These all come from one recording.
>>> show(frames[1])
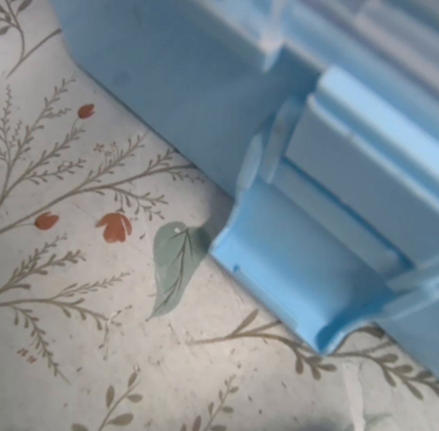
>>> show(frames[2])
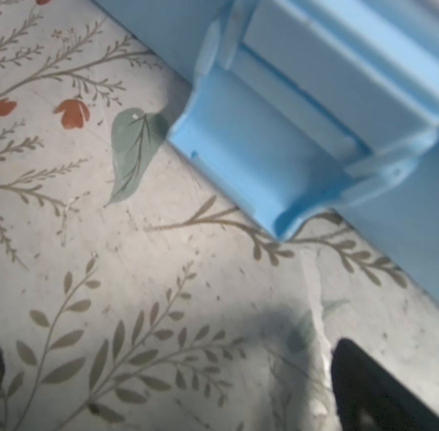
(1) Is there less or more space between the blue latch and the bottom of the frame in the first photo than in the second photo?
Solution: less
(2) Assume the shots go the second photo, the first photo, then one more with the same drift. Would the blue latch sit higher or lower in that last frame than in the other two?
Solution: lower
